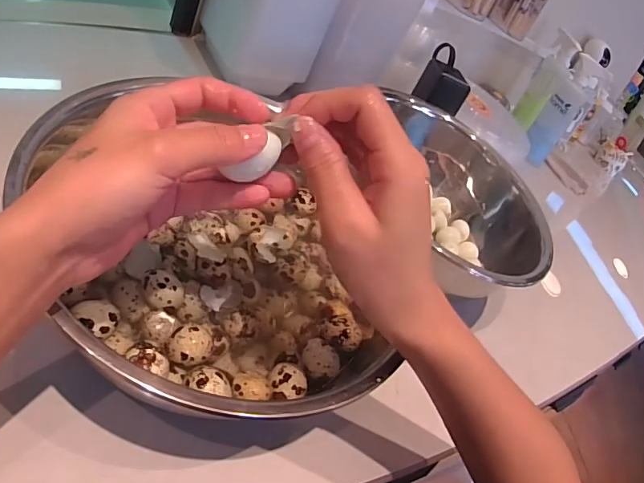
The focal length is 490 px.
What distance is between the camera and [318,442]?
0.331 m

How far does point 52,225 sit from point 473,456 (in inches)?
10.68

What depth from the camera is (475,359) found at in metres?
0.251

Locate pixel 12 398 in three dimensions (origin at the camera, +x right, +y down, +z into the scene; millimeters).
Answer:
(-181, 100, 245)

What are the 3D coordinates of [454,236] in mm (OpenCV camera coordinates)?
(155, -4, 554)

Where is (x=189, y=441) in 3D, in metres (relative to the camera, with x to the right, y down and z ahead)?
(-0.078, 0.129, 0.288)

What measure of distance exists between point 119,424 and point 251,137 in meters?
0.194

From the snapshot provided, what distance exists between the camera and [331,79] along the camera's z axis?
0.611 metres

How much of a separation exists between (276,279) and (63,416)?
6.77 inches

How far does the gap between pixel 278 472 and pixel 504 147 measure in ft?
2.178

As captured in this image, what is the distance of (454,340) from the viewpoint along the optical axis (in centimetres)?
24.8

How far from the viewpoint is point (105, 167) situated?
6.70 inches

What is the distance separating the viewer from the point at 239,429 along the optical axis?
31.2 centimetres

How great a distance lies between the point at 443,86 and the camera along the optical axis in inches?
23.97

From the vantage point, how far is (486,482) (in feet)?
0.926

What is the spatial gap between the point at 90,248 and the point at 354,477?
25.2cm

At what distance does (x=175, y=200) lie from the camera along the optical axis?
0.749 ft
